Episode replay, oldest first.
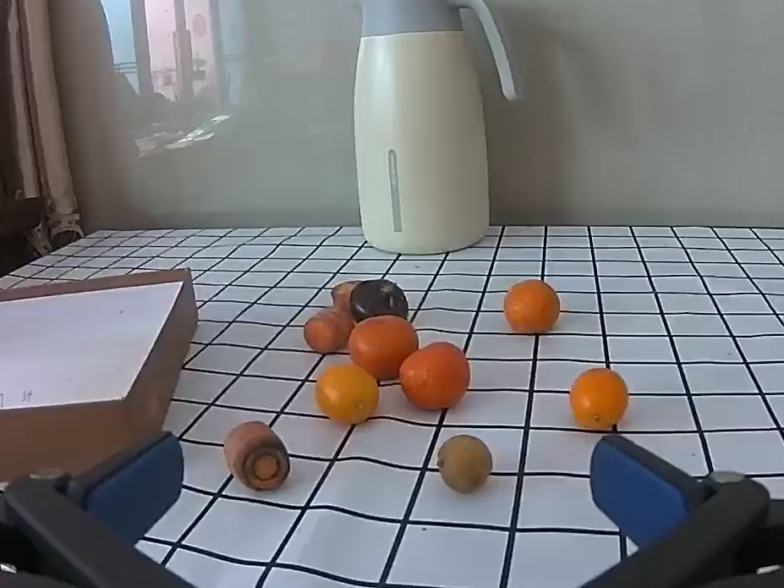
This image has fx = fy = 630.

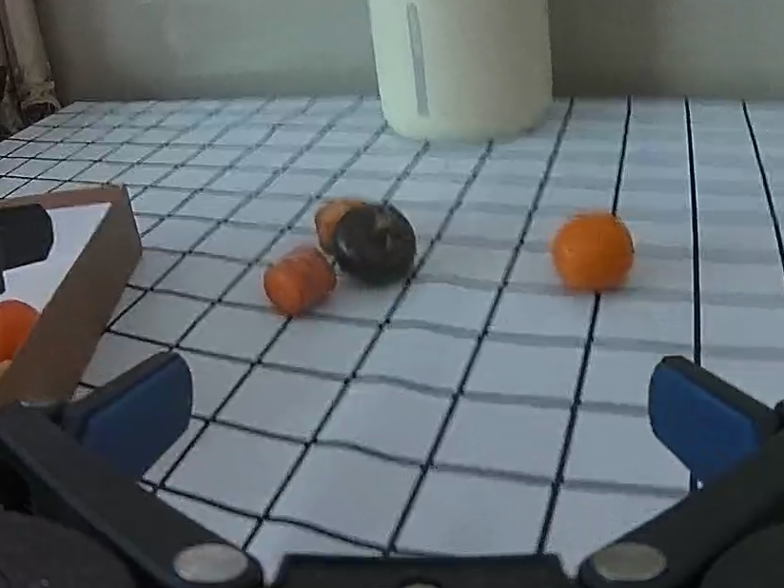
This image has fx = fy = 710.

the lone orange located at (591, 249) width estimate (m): 0.039
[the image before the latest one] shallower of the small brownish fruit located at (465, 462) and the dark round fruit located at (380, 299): small brownish fruit
